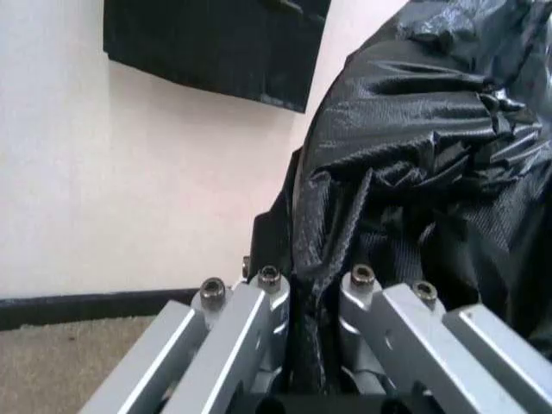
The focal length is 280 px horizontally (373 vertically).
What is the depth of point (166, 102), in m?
0.43
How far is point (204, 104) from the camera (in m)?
0.46
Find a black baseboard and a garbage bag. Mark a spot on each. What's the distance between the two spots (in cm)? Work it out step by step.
Black baseboard: at (56, 310), depth ≈ 51.2 cm
Garbage bag: at (418, 178), depth ≈ 11.6 cm
Difference across the image ≈ 48.8 cm
Depth difference = 51.2 - 11.6 = 39.6 cm
Distance = √(difference across the image² + depth difference²) = √(48.8² + 39.6²) = 62.8 cm
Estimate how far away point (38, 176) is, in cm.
40.7
